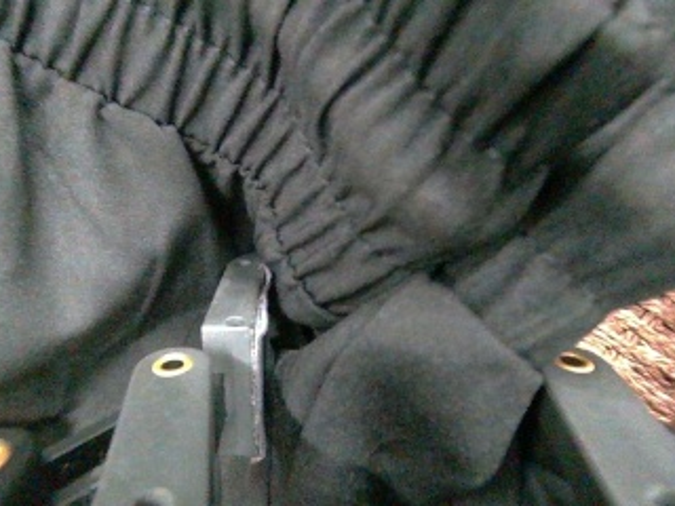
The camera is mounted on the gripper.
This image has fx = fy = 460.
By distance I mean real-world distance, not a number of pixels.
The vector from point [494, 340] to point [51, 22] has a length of 103 mm.
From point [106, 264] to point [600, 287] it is 100 mm.
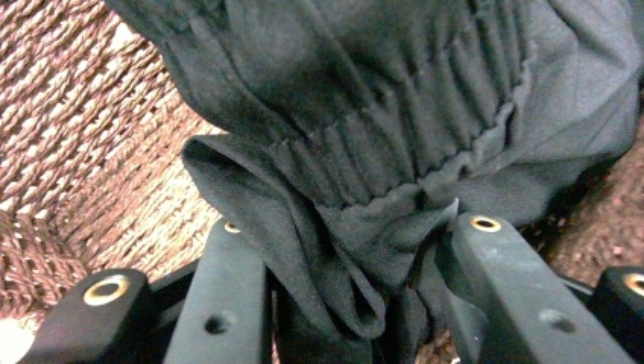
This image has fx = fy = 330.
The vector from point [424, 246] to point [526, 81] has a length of 43 mm.
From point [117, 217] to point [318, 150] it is 205 mm.
